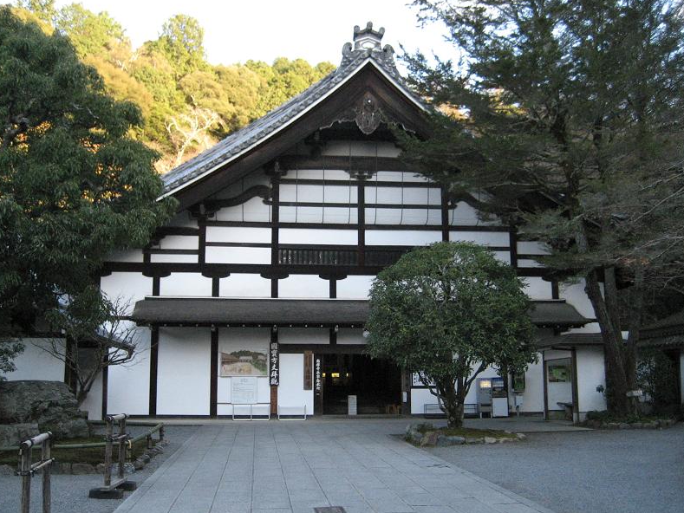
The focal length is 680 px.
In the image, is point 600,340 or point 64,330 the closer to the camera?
point 64,330

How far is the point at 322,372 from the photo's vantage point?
66.0 feet

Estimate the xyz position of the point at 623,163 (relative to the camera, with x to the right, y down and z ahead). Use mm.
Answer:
(5842, -1933, 14072)

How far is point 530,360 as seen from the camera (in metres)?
13.9

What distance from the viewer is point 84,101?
436 inches

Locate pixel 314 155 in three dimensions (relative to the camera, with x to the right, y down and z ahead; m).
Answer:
(-0.82, -2.98, 20.01)

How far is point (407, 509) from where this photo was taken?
7.38m

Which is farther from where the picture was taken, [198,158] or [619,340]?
[198,158]

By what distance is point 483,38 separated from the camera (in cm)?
1634

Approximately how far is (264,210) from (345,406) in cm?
704

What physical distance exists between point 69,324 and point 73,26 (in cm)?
3598

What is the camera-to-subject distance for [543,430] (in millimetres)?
15797

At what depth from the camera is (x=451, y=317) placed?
13.2 m

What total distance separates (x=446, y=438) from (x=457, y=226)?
8682 mm

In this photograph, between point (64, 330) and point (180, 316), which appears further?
point (180, 316)

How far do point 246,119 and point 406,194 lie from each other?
2408cm

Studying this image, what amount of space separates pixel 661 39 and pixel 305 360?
12.0m

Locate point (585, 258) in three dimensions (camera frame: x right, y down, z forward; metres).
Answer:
(4.55, 0.04, 12.68)

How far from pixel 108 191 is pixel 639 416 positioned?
12788mm

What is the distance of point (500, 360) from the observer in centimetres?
1366

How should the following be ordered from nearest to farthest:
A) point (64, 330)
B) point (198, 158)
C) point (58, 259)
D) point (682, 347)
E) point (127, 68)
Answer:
point (58, 259) → point (64, 330) → point (682, 347) → point (198, 158) → point (127, 68)

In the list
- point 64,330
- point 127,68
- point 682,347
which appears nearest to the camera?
point 64,330

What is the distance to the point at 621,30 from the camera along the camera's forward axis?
15227mm
